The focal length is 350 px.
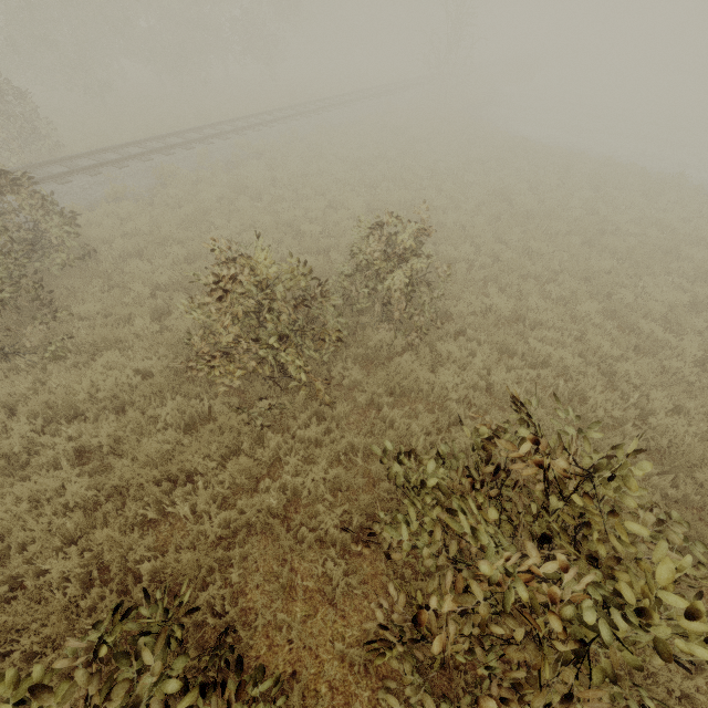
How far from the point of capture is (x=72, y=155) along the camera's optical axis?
42.7ft

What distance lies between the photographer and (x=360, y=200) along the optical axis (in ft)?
40.4

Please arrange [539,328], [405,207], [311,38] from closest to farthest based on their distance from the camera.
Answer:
1. [539,328]
2. [405,207]
3. [311,38]

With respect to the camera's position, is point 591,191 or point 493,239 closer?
point 493,239

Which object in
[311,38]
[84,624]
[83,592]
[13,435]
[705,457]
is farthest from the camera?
[311,38]

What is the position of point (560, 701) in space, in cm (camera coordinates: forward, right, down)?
(160, 93, 157)

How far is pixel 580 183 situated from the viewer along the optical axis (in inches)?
531

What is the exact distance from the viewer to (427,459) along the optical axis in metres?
3.42

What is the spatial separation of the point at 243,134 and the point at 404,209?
31.5ft

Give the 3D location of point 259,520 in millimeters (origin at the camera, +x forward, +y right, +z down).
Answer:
(4707, -1258, 2214)

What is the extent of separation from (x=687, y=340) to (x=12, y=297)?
1364cm

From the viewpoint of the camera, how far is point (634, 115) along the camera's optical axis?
2708 centimetres

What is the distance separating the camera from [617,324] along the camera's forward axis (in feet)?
27.2

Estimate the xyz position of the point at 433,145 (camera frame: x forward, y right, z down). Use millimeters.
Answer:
(17922, 4004, -10557)

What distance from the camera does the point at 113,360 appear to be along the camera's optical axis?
641 cm

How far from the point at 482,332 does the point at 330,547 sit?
5.13 meters

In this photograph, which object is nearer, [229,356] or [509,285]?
[229,356]

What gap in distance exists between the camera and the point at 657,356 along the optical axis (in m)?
7.25

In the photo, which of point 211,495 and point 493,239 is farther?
point 493,239

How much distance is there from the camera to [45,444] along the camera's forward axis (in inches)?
206

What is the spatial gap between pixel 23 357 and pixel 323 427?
5.60 metres

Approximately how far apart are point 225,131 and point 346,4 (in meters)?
30.7
